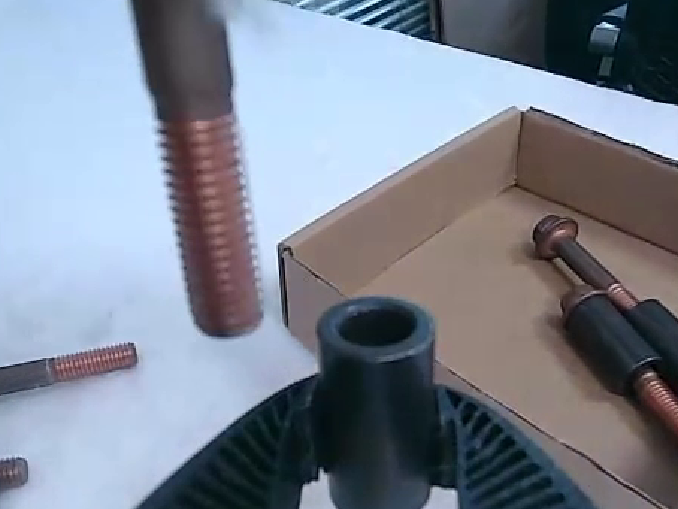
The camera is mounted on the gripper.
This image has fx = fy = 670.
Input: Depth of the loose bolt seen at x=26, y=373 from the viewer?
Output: 241mm
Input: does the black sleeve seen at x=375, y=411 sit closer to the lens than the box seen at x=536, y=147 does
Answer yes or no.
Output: yes
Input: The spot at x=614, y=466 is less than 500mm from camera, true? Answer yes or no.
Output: yes
